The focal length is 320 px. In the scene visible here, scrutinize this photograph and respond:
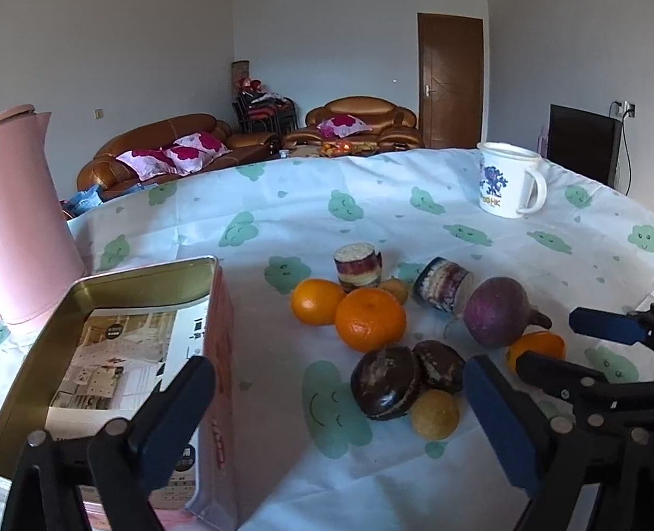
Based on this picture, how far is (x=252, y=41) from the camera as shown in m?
3.688

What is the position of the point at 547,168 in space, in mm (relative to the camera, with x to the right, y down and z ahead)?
(403, -180, 470)

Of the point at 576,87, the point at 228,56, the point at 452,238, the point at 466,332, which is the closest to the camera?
the point at 466,332

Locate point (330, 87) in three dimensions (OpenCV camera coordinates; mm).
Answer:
(35, -2385, 3836)

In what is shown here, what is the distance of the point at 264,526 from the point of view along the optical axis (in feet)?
0.370

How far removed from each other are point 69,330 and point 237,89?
14.773 ft

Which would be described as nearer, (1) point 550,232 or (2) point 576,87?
(1) point 550,232

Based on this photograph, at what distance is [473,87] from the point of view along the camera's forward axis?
3445mm

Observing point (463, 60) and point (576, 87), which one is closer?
point (576, 87)

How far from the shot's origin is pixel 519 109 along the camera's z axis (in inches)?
102.26

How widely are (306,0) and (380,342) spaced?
4.786 meters

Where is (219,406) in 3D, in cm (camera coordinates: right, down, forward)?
(-5.8, 7.4, 15.2)

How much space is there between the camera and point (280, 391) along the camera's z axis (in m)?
0.188

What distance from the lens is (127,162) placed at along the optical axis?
6.688ft

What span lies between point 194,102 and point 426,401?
13.273 feet

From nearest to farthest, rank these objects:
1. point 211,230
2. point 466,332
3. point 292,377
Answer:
point 292,377 → point 466,332 → point 211,230

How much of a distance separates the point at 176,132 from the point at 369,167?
2.996 meters

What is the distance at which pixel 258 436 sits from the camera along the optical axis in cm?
15.9

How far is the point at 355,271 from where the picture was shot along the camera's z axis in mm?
261

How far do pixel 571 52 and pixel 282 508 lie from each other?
272.1 cm

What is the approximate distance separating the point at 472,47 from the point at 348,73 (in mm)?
1718

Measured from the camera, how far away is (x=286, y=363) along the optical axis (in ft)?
0.684

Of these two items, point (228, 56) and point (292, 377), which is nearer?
point (292, 377)
